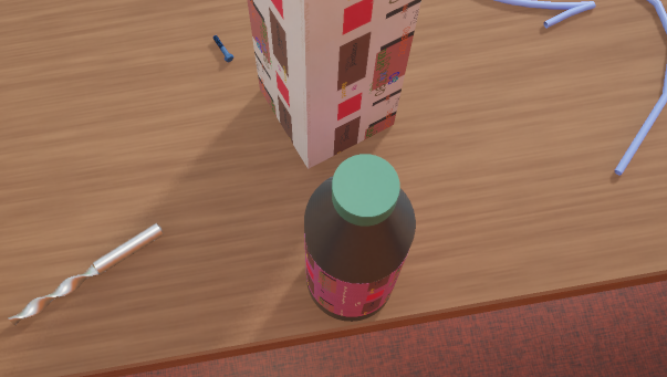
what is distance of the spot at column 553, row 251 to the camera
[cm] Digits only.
49.5
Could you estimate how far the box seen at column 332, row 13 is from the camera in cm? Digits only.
35.1
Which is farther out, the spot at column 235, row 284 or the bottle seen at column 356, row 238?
spot at column 235, row 284
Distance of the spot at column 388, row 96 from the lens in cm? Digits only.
47.6
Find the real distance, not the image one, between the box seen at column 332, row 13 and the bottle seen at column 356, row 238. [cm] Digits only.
10.7
